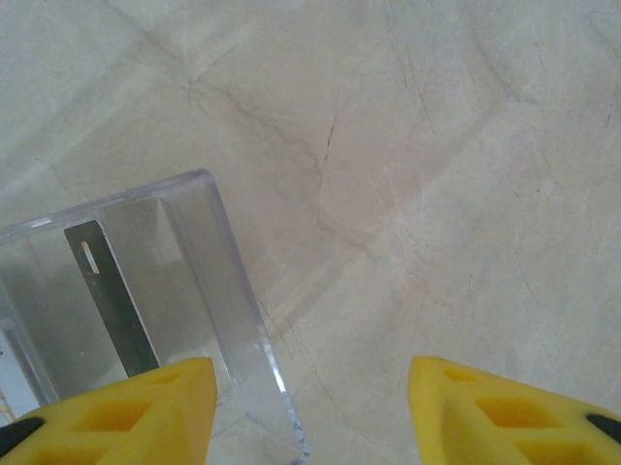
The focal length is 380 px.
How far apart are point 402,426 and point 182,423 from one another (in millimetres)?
184

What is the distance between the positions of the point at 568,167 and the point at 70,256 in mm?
286

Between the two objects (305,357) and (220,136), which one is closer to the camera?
(220,136)

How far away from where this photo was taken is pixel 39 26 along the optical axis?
143 millimetres

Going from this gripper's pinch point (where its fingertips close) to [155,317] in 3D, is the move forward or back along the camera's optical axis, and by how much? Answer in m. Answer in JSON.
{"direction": "forward", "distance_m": 0.074}

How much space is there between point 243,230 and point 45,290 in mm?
83

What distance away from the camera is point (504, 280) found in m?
0.235

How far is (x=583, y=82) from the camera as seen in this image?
0.796ft

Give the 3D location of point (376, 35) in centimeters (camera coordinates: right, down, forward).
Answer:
(3.6, -10.0, 19.0)

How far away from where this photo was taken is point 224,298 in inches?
6.97

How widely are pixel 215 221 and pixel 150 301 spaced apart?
0.147 feet

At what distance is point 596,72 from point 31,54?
312 millimetres

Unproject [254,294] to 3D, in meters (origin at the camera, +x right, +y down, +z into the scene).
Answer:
(-0.024, 0.029, 0.182)

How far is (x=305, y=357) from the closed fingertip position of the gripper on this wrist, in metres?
0.105

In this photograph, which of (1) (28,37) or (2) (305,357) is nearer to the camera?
(1) (28,37)

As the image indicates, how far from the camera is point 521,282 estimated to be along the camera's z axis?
0.241 metres

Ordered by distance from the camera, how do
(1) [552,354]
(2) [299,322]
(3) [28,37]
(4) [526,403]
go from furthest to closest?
1. (1) [552,354]
2. (2) [299,322]
3. (3) [28,37]
4. (4) [526,403]

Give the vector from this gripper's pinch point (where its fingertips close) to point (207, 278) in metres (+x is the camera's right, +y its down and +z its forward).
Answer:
(-0.046, -0.015, 0.081)

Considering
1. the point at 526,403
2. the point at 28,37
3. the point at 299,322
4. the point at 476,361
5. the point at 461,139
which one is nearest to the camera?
the point at 526,403

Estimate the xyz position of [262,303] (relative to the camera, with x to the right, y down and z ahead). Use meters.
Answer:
(-0.021, 0.034, 0.184)

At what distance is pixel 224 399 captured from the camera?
0.181 meters

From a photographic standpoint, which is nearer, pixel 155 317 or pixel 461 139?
pixel 155 317

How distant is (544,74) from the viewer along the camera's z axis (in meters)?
0.231

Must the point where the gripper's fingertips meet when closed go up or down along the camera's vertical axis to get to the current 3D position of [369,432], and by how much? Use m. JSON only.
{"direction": "down", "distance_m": 0.076}

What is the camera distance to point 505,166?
227mm

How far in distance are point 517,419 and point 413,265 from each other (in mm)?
143

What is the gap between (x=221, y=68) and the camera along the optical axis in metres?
0.167
